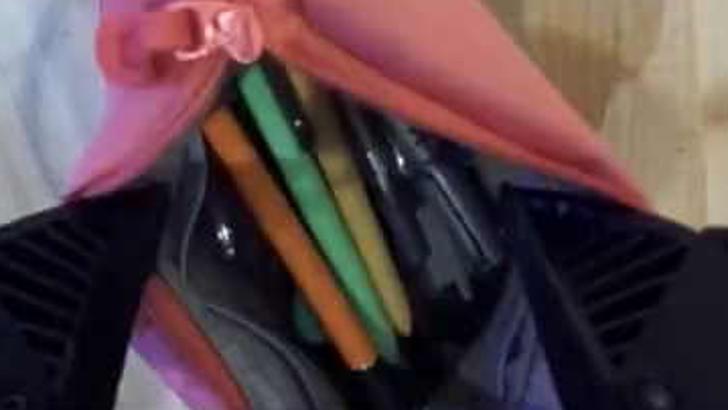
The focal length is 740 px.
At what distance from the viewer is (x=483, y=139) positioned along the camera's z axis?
0.179 m

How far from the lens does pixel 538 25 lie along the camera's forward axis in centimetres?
23.3

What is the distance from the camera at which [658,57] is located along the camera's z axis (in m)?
0.237

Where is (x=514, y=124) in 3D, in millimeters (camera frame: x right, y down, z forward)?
(36, -19, 178)

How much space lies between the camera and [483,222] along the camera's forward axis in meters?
0.229

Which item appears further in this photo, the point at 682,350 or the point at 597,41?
the point at 597,41

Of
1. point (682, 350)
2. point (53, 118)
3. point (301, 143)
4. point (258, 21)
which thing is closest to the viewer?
point (682, 350)

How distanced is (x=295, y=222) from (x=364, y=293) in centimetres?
3.3

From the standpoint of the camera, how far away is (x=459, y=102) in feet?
0.581

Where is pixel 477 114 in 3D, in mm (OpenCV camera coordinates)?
(27, -22, 178)

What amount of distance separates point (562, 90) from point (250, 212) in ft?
0.356

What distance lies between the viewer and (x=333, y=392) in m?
0.250

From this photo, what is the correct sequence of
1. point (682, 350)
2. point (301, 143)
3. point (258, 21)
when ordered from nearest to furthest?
1. point (682, 350)
2. point (258, 21)
3. point (301, 143)

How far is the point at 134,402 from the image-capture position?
1.019 feet

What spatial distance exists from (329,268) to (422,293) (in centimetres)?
3.2

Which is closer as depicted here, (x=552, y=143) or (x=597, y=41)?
(x=552, y=143)

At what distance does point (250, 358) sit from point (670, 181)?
0.494ft

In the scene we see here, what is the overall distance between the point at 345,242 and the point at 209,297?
0.045 meters

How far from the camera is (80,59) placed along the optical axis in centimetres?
24.4

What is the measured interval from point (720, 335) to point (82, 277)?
0.111m

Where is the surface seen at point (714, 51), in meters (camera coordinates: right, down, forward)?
(0.110, -0.048, 0.235)

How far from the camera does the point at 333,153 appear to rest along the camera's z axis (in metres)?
0.224

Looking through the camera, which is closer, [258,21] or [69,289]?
[69,289]
